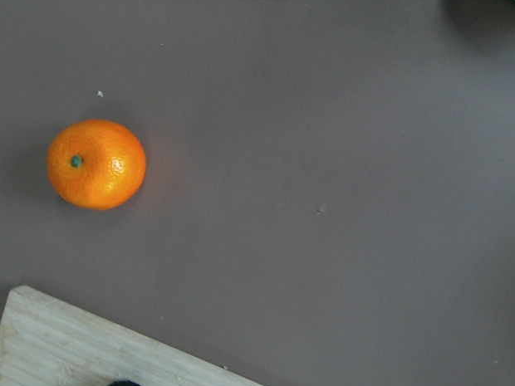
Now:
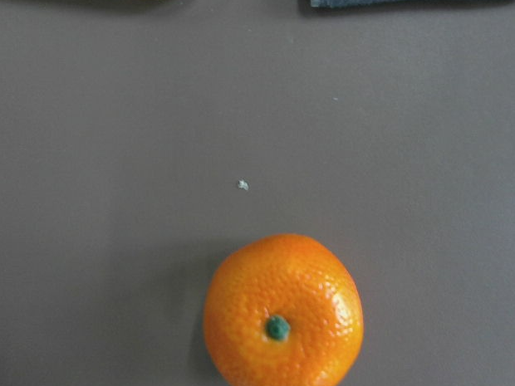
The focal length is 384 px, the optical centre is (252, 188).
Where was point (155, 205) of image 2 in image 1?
[47, 101]
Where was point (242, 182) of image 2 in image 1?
[99, 92]
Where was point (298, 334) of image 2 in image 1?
[85, 165]
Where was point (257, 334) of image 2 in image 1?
[65, 163]
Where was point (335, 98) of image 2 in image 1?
[159, 42]
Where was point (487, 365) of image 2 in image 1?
[220, 211]
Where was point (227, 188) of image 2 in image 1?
[89, 94]
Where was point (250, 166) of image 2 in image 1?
[104, 82]
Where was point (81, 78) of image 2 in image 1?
[11, 16]
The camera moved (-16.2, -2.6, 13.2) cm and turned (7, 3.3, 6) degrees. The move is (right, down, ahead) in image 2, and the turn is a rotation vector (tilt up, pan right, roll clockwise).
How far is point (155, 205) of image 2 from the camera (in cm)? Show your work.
In image 1: (47, 101)
Lens distortion: small
Corrected for the turn = (47, 101) rotated by (-7, -3.3, -6) degrees = (16, 170)
Shift in x = 16 - 155 = -139 px
Pixels from centre = 16 - 252 = -236 px
Depth = (focal length * move right - pixels from centre * move ahead) / shift = (384 * (-16.2) - (-236) * 13.2) / (-139) = (-6220.8 - (-3115.2)) / (-139) = -3105.6 / (-139) = 22.3 cm
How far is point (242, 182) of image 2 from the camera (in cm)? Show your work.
In image 1: (99, 92)
Lens distortion: small
Corrected for the turn = (99, 92) rotated by (-7, -3.3, -6) degrees = (69, 156)
Shift in x = 69 - 242 = -173 px
Pixels from centre = 69 - 252 = -183 px
Depth = (focal length * move right - pixels from centre * move ahead) / shift = (384 * (-16.2) - (-183) * 13.2) / (-173) = (-6220.8 - (-2415.6)) / (-173) = -3805.2 / (-173) = 22.0 cm
